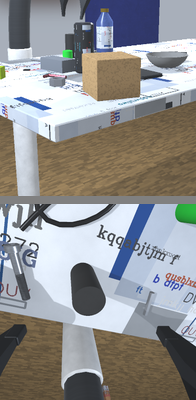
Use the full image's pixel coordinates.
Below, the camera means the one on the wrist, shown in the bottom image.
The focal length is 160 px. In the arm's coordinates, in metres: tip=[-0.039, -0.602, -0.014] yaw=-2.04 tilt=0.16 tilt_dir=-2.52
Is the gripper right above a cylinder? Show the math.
Cylinder: at (86, 290)
Spot straight below the gripper: (84, 295)
Offset right in the image: about 0.002 m
Offset up in the image: about 0.005 m
Image right, in the arm's axes = (cos(yaw), sin(yaw)) = (cos(-2.04), sin(-2.04)) = (-0.452, -0.892)
Image up, in the arm's axes = (-sin(yaw), cos(yaw)) = (0.892, -0.452)
Move = offset right * image right + offset up * image up = 0.002 * (-0.452, -0.892) + 0.005 * (0.892, -0.452) = (0.004, -0.004) m
New position = tip + move = (-0.039, -0.602) + (0.004, -0.004) = (-0.035, -0.606) m
Distance to move = sqrt(0.004^2 + (-0.004)^2) = 0.006 m
Lined up (within 0.02 m)? 0.006 < 0.02, so yes
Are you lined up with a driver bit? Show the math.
Driver bit: at (148, 303)
Spot straight below the gripper: (84, 295)
Offset right in the image: about 0.115 m
Offset up in the image: about -0.062 m
Image right, in the arm's axes = (cos(yaw), sin(yaw)) = (cos(-2.04), sin(-2.04)) = (-0.452, -0.892)
Image up, in the arm's axes = (-sin(yaw), cos(yaw)) = (0.892, -0.452)
Move = offset right * image right + offset up * image up = 0.115 * (-0.452, -0.892) + (-0.062) * (0.892, -0.452) = (-0.107, -0.075) m
New position = tip + move = (-0.039, -0.602) + (-0.107, -0.075) = (-0.146, -0.677) m
Distance to move = sqrt((-0.107)^2 + (-0.075)^2) = 0.131 m
Lined up (within 0.02 m)? 0.131 >= 0.02, so no
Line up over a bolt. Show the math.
Bolt: at (17, 268)
Spot straight below the gripper: (84, 295)
Offset right in the image: about -0.080 m
Offset up in the image: about 0.009 m
Image right, in the arm's axes = (cos(yaw), sin(yaw)) = (cos(-2.04), sin(-2.04)) = (-0.452, -0.892)
Image up, in the arm's axes = (-sin(yaw), cos(yaw)) = (0.892, -0.452)
Move = offset right * image right + offset up * image up = -0.080 * (-0.452, -0.892) + 0.009 * (0.892, -0.452) = (0.044, 0.067) m
New position = tip + move = (-0.039, -0.602) + (0.044, 0.067) = (0.005, -0.535) m
Distance to move = sqrt(0.044^2 + 0.067^2) = 0.080 m
Lined up already (within 0.02 m)? 0.080 >= 0.02, so no
